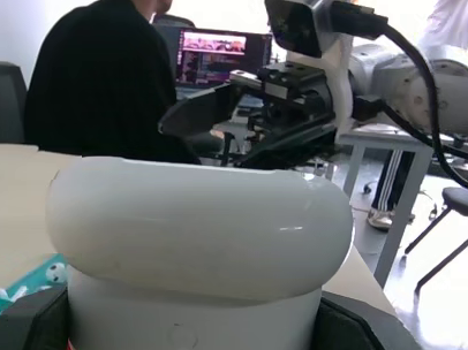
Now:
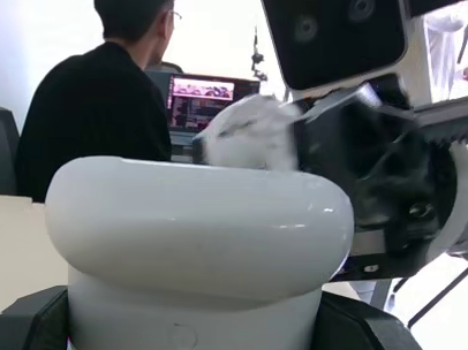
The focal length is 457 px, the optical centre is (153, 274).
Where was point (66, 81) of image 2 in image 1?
[72, 33]
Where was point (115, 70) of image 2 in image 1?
[121, 23]
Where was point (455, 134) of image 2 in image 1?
moved
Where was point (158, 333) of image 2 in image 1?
moved
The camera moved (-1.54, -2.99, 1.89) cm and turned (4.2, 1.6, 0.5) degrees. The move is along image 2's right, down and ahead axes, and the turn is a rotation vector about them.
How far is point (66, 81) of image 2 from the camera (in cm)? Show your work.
Match in image 1: (72, 33)
Lens distortion: small
Corrected for the turn = (72, 33) rotated by (-4.2, -1.6, -0.5) degrees = (60, 74)
Disparity in y = 74 - 81 = -7 px, too small to triangulate
Estimated depth ~ 95.5 cm
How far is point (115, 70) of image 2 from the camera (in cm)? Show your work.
Match in image 1: (121, 23)
Lens distortion: small
Corrected for the turn = (121, 23) rotated by (-4.2, -1.6, -0.5) degrees = (108, 65)
Disparity in x = 108 - 115 = -7 px, too small to triangulate
Estimated depth ~ 94.2 cm
